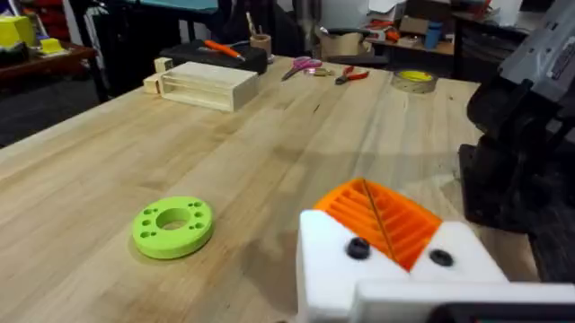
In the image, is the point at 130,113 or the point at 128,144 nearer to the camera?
the point at 128,144

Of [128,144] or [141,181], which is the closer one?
[141,181]

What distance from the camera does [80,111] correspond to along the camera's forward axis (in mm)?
2674

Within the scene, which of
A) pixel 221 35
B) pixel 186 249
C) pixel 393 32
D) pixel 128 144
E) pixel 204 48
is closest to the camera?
pixel 186 249

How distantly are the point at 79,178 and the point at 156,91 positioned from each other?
332 millimetres

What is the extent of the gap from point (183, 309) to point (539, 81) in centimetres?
43.0

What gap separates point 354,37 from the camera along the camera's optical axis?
160.9cm

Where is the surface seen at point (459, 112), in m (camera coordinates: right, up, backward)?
(0.371, 0.111, -0.696)

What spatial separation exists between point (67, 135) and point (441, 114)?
71.9 cm

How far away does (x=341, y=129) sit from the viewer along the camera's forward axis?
61.7cm

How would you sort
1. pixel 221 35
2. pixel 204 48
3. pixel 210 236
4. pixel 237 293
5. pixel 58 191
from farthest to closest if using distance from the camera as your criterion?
1. pixel 221 35
2. pixel 204 48
3. pixel 58 191
4. pixel 210 236
5. pixel 237 293

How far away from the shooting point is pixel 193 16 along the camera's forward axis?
174.9 cm

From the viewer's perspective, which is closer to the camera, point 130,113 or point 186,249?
point 186,249

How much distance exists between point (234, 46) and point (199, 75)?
0.234 m

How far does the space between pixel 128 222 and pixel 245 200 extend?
0.145 meters

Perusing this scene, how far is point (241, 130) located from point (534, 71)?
43.2 centimetres

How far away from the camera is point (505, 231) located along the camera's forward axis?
40.0 cm

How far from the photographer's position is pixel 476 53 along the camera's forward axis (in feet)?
4.650

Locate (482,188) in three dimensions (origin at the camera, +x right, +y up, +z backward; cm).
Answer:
(27.0, -3.3, -44.9)

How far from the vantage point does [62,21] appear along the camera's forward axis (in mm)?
3052

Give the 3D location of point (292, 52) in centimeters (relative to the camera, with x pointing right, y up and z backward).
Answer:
(3.7, 56.7, -164.7)

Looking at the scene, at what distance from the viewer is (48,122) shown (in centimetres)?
251.0

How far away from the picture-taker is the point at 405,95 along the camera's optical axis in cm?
77.4
